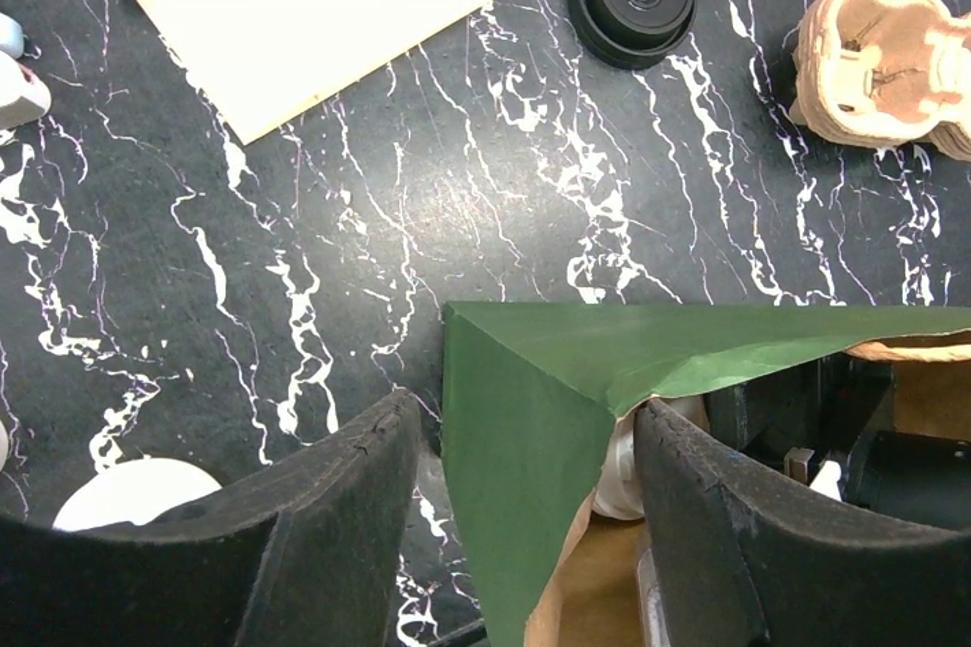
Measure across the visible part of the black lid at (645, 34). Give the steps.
Actual size ≈ 7.5 cm
Opposite edges: (577, 34), (685, 34)
Size in the image = 685 - 577 = 108 px
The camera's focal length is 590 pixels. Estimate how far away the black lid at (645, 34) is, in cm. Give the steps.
Depth = focal length · actual size / size in the image = 590 · 7.5 / 108 = 41.0 cm
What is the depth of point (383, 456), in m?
0.117
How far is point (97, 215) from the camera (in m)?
0.348
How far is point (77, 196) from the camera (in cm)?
34.5
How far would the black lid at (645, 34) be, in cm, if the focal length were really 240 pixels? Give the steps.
Depth = focal length · actual size / size in the image = 240 · 7.5 / 108 = 16.7 cm
